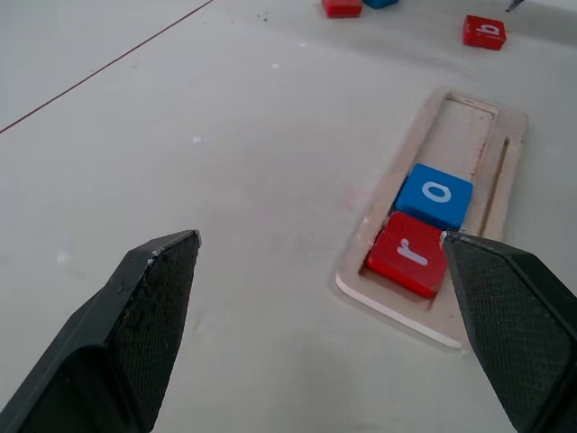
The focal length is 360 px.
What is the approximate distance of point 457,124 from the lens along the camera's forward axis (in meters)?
0.226

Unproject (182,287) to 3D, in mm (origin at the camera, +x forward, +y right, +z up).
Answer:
(91, -27, -18)

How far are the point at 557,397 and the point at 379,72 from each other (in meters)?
0.245

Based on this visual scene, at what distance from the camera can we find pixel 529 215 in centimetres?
18.4

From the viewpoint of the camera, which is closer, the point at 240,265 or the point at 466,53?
the point at 240,265

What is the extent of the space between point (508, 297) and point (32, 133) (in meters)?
0.251

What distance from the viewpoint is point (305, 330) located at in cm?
14.4

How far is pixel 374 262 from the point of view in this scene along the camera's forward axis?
15.5cm

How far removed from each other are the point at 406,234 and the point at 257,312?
2.95 inches

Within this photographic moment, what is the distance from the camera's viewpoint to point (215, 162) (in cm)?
20.0

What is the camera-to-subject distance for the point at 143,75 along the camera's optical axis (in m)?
0.251

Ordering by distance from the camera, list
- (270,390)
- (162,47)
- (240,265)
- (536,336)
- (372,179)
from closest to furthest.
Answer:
(536,336) < (270,390) < (240,265) < (372,179) < (162,47)

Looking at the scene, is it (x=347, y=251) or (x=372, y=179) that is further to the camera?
(x=372, y=179)

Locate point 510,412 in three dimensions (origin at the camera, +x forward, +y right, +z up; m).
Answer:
(0.072, 0.046, -0.040)

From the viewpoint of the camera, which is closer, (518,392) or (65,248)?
(518,392)

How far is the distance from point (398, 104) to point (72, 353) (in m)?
0.235

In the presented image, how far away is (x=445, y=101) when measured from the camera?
0.241 metres

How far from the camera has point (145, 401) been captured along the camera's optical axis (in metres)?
0.068

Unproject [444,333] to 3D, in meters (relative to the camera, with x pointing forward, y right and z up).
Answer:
(0.141, 0.063, -0.046)

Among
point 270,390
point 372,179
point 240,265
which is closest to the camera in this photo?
point 270,390

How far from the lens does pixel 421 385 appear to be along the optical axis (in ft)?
0.435

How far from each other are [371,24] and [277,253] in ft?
0.800

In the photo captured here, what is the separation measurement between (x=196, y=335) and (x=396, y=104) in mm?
192
